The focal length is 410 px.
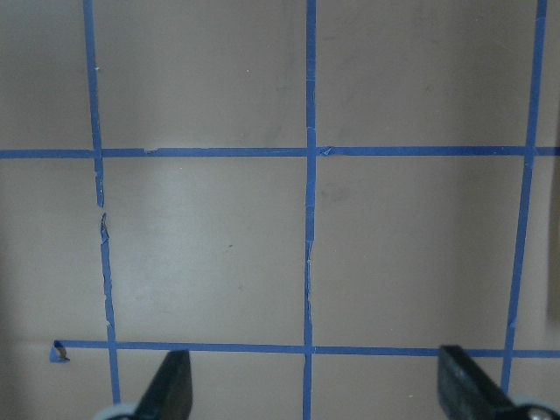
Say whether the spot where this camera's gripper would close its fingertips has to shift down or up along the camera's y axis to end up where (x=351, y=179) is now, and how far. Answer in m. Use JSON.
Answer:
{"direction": "up", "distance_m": 0.092}

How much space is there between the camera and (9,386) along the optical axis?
1.745ft

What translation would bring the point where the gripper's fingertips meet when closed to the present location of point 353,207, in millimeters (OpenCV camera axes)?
(71, -60, 305)

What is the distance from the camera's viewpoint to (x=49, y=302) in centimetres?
50.7

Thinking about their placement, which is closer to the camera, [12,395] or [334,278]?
[334,278]

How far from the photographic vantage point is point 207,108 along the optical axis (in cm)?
45.4

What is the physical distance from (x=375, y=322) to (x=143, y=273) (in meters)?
0.287

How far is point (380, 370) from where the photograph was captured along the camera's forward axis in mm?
499

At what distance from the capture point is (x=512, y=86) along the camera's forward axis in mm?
432

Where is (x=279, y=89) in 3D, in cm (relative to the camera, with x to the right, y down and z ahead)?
(-0.2, -13.2, 44.6)

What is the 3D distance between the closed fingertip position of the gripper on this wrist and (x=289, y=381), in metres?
0.382

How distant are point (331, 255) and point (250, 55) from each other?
242 millimetres

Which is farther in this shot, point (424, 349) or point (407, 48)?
point (424, 349)

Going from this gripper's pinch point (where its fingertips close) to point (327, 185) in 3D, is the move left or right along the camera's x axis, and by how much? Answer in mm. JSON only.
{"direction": "right", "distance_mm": 40}

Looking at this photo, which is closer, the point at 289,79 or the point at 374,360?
the point at 289,79

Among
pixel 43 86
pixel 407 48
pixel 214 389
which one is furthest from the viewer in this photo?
pixel 214 389

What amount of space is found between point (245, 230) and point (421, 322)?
23.6 cm

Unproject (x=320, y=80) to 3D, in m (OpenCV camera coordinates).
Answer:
(0.042, -0.141, 0.442)

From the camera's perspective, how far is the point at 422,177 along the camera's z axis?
0.454 metres

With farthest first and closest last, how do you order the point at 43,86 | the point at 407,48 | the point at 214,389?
the point at 214,389 > the point at 43,86 > the point at 407,48

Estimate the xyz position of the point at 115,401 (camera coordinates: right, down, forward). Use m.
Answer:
(-0.215, 0.248, 0.527)

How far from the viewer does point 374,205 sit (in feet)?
1.519

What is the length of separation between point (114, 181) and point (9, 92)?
0.508ft

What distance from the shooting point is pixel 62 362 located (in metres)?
0.521

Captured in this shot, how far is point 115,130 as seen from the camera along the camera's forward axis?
0.464 meters

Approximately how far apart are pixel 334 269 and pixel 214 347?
0.179m

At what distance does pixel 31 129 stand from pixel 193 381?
36.0cm
